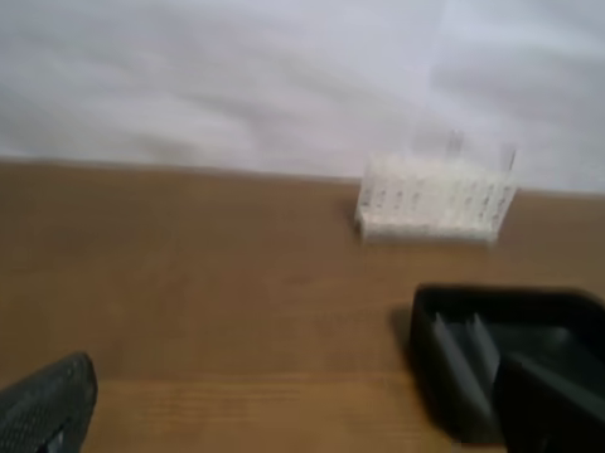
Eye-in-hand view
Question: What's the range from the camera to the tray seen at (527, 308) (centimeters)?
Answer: Its depth is about 38.1 cm.

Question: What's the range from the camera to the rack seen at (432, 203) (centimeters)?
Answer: Its depth is about 48.8 cm.

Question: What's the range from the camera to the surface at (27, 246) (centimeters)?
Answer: Its depth is about 40.3 cm.

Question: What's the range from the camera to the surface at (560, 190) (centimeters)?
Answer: Its depth is about 72.6 cm.

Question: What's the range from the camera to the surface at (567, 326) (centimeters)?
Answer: Its depth is about 38.9 cm.

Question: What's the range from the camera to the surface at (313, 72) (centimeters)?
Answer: Its depth is about 56.7 cm.

